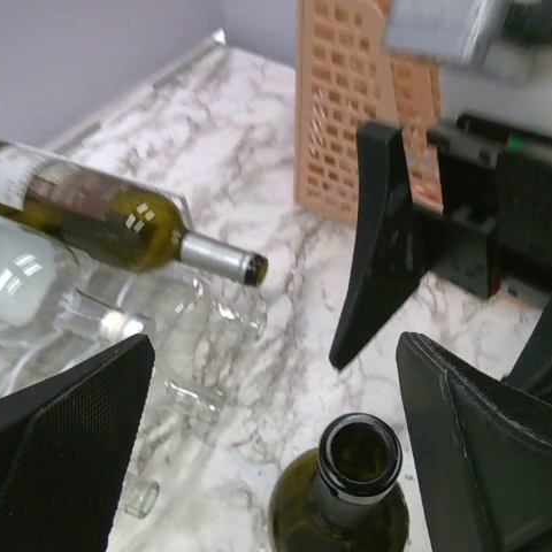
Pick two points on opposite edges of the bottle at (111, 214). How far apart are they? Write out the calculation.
True size ≈ 7.1 cm
Edges: (94, 257), (127, 179)
Apparent size = √((127 - 94)² + (257 - 179)²) = 85 px
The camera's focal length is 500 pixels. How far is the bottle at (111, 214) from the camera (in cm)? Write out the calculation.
Distance from the camera = focal length × true size / apparent size = 500 × 7.1 / 85 = 41.8 cm
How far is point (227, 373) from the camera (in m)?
0.51
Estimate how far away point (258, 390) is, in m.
0.50
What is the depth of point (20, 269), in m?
0.37
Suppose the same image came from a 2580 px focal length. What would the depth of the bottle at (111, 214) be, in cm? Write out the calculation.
Distance from the camera = focal length × true size / apparent size = 2580 × 7.1 / 85 = 215.5 cm
